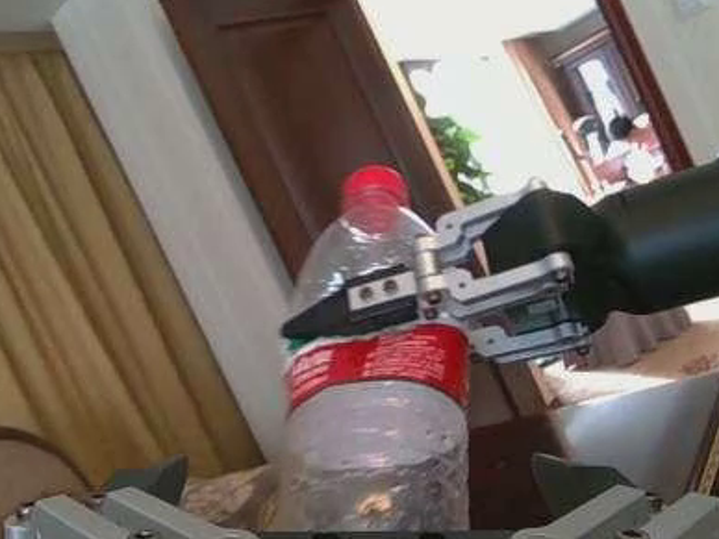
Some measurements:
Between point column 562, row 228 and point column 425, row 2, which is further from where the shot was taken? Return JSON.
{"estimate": "point column 425, row 2"}

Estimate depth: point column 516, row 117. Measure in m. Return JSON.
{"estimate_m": 3.41}

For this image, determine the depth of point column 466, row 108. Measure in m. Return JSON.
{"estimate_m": 3.29}

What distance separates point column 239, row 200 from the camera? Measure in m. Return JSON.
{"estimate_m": 2.28}

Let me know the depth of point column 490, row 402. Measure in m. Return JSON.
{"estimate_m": 2.59}

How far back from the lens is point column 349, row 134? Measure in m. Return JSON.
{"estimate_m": 2.54}

